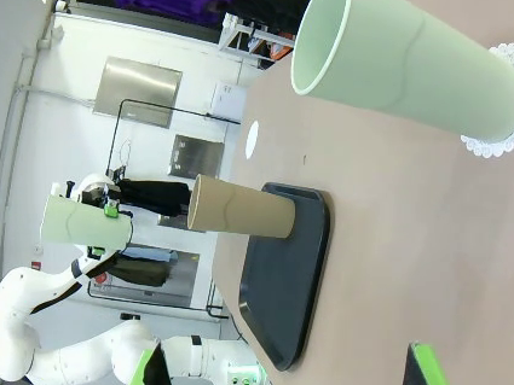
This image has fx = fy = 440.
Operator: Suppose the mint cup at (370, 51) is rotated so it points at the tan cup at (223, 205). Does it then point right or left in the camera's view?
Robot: left
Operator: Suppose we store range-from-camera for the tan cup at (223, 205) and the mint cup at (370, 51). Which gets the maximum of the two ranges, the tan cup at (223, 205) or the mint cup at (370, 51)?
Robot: the tan cup
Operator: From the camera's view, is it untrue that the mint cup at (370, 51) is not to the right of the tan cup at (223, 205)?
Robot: yes
